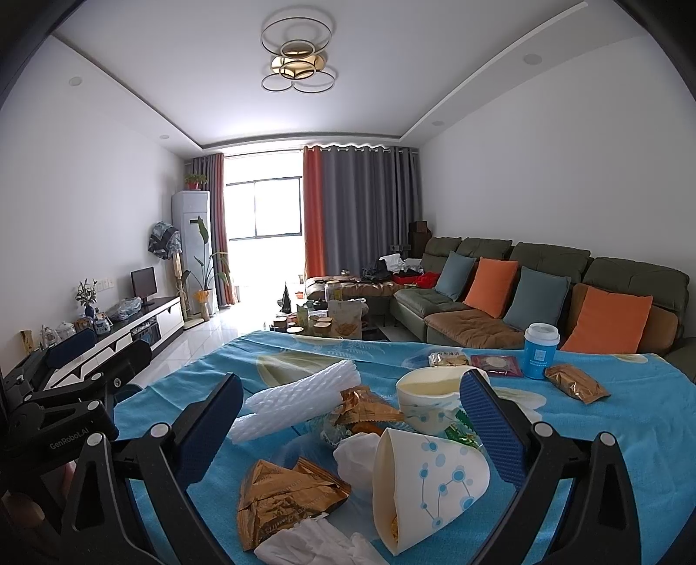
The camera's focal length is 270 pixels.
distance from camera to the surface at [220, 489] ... 0.16 meters
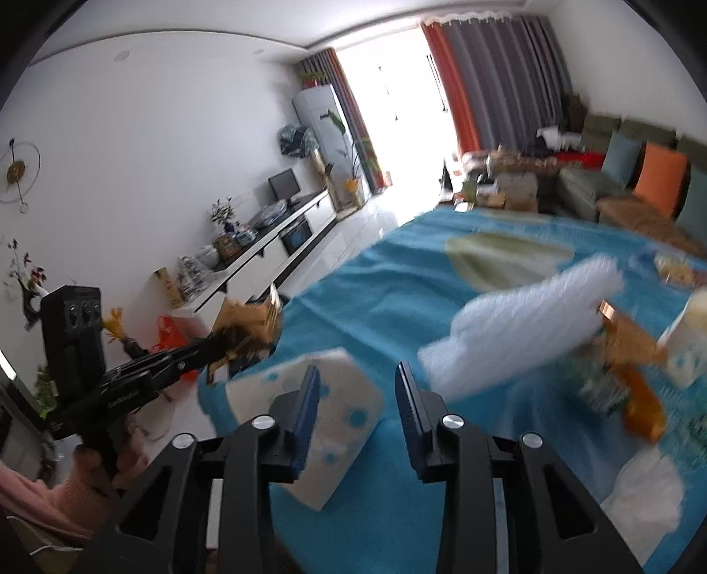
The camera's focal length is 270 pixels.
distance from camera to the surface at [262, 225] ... 2.03 meters
